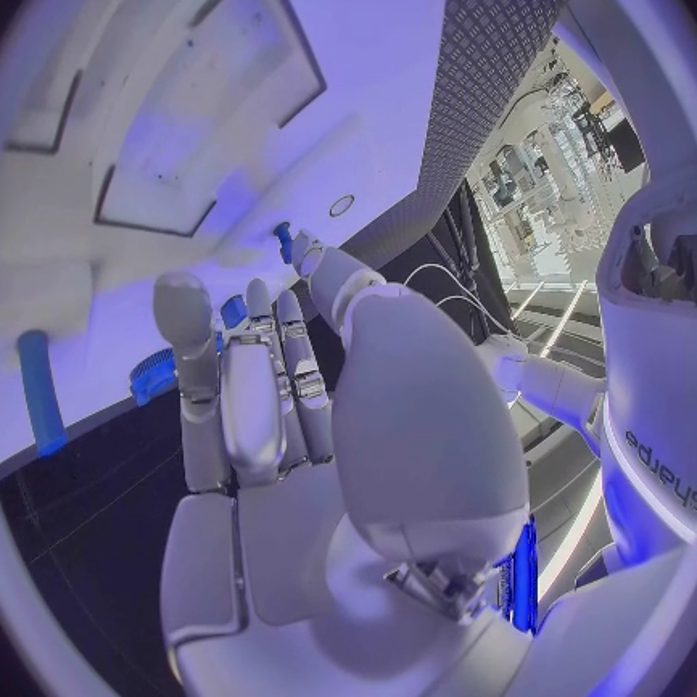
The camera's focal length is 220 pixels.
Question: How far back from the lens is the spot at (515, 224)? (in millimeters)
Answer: 2755

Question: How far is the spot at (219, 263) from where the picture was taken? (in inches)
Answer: 4.9

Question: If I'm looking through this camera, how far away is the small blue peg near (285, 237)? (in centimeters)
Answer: 12.9

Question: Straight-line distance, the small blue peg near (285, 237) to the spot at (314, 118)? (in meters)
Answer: 0.066

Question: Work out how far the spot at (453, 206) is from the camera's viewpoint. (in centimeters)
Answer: 62.1

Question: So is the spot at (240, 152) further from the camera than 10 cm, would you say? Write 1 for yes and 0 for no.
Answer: 0

